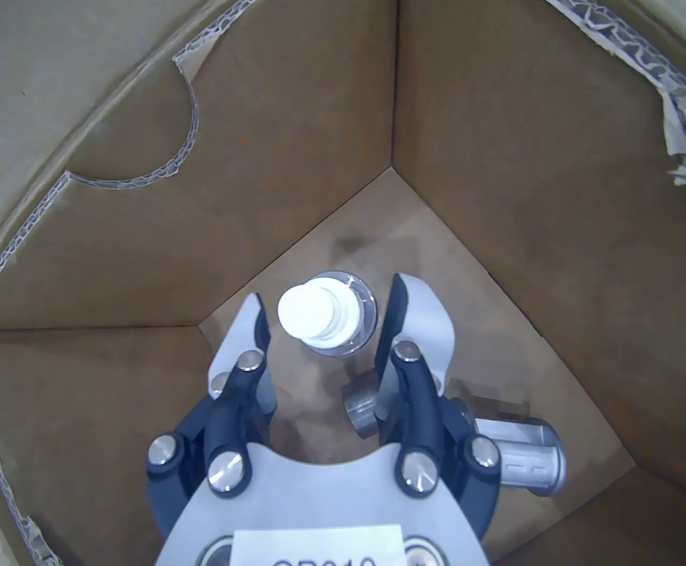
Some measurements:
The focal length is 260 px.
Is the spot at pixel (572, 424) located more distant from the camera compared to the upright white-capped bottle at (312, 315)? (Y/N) Y
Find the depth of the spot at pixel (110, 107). 0.077 metres
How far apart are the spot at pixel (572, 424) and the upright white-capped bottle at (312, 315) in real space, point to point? 0.211 metres
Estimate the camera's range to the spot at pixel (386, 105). 0.151 metres
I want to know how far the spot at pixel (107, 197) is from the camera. 0.099 metres
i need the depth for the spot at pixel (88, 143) 0.081 metres
